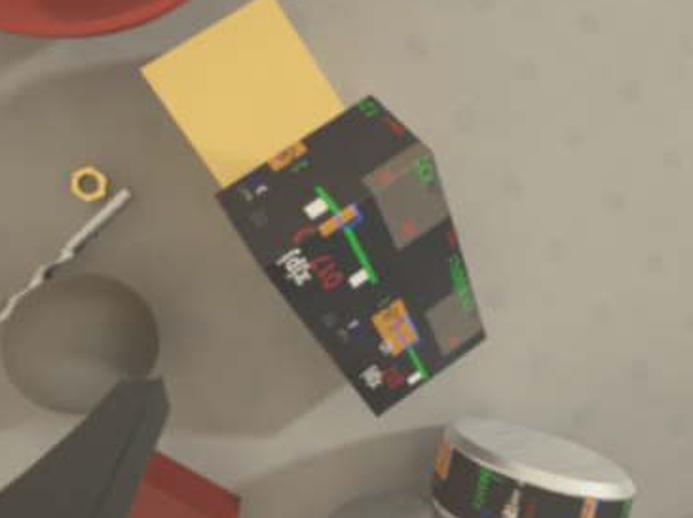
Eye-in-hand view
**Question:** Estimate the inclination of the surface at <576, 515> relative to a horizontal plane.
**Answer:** Roughly 0°.

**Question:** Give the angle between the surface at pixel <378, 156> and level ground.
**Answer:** Roughly 45°.

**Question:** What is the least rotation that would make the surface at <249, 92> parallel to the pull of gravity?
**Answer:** Roughly 90°.

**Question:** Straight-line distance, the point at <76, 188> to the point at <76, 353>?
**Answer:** Roughly 80 mm.

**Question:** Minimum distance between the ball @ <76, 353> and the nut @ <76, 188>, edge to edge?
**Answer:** Roughly 33 mm.

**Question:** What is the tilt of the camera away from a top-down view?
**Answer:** Roughly 7°.

